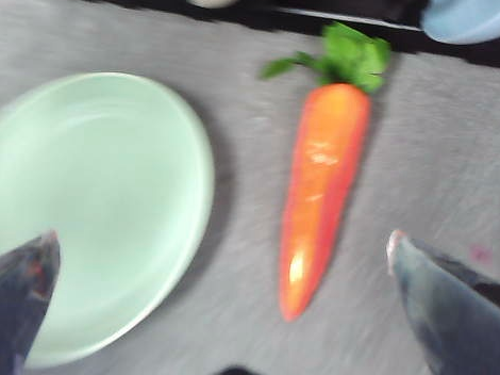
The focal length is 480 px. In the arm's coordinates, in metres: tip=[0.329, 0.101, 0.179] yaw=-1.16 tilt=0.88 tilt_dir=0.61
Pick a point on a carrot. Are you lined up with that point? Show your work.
Carrot: pixel (322, 185)
Spot straight below the gripper: (291, 328)
Error right in the image ≈ 0.025 m
Error up in the image ≈ 0.073 m
Image right, in the arm's axes = (cos(yaw), sin(yaw)) = (cos(-1.16), sin(-1.16)) = (0.399, -0.917)
Image up, in the arm's axes = (-sin(yaw), cos(yaw)) = (0.917, 0.399)
Move = error right × image right + error up × image up = 0.025 × (0.399, -0.917) + 0.073 × (0.917, 0.399) = (0.077, 0.006) m
Goal = tip + move = (0.329, 0.101) + (0.077, 0.006) = (0.406, 0.107) m
Length of the move = √(0.077² + 0.006²) = 0.077 m
Lined up (within 0.02 m)? 0.077 ≥ 0.02, so no
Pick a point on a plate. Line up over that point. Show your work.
Plate: pixel (71, 208)
Spot straight below the gripper: (291, 328)
Error right in the image ≈ -0.156 m
Error up in the image ≈ 0.085 m
Image right, in the arm's axes = (cos(yaw), sin(yaw)) = (cos(-1.16), sin(-1.16)) = (0.399, -0.917)
Image up, in the arm's axes = (-sin(yaw), cos(yaw)) = (0.917, 0.399)
Move = error right × image right + error up × image up = -0.156 × (0.399, -0.917) + 0.085 × (0.917, 0.399) = (0.016, 0.177) m
Goal = tip + move = (0.329, 0.101) + (0.016, 0.177) = (0.345, 0.278) m
Length of the move = √(0.016² + 0.177²) = 0.178 m
Already lined up (within 0.02 m)? 0.178 ≥ 0.02, so no
